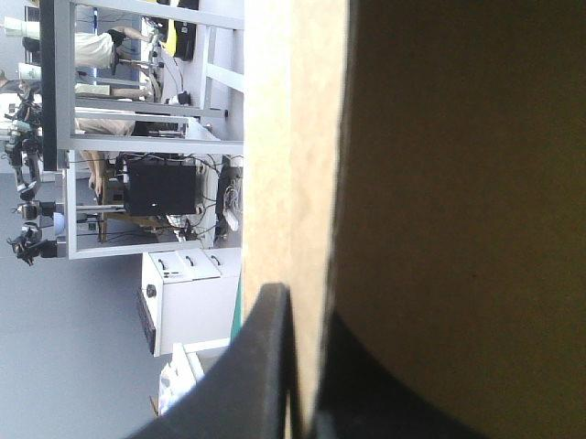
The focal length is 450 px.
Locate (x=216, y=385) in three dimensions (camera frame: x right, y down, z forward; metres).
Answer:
(-0.012, 0.030, 0.073)

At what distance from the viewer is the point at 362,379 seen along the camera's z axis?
0.074 meters

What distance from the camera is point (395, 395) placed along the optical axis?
0.225ft

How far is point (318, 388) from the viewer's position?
72 millimetres

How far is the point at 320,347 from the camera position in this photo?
84 mm

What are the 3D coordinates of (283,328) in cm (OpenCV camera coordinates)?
(-0.1, 2.7, 9.4)

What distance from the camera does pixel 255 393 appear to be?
7.0 cm

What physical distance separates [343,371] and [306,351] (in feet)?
0.047

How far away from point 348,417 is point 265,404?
0.012 metres

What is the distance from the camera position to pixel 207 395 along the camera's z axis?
2.75 inches

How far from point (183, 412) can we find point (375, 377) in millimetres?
31

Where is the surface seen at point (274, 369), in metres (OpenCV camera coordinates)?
(-0.003, 0.029, 0.078)

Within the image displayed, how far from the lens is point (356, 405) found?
6.6cm

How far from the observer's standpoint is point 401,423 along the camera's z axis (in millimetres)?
60

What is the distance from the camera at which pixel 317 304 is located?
0.091m
